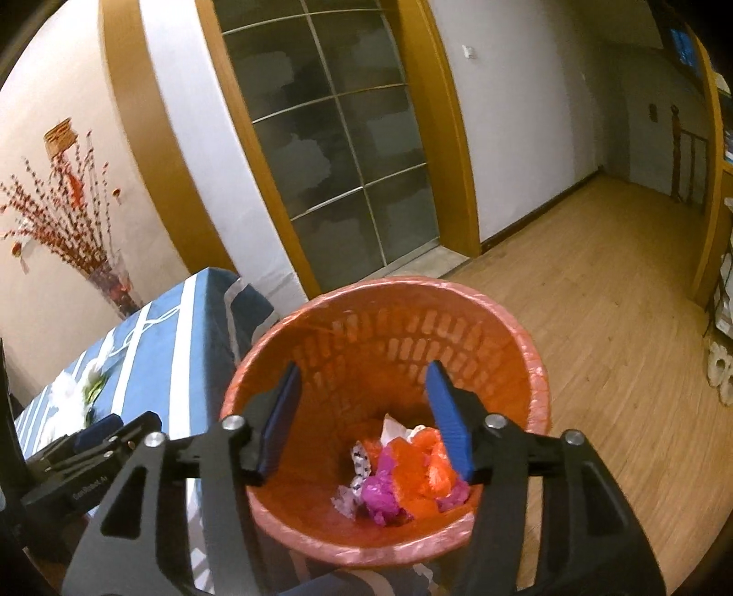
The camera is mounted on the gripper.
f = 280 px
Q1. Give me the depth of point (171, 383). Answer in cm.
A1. 26 cm.

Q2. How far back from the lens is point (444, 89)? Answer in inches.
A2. 41 in.

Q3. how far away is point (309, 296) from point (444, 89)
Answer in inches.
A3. 46 in.

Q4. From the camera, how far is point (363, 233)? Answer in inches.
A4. 60 in.

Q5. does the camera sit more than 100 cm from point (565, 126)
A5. Yes.

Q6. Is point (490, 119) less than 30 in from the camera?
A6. No.

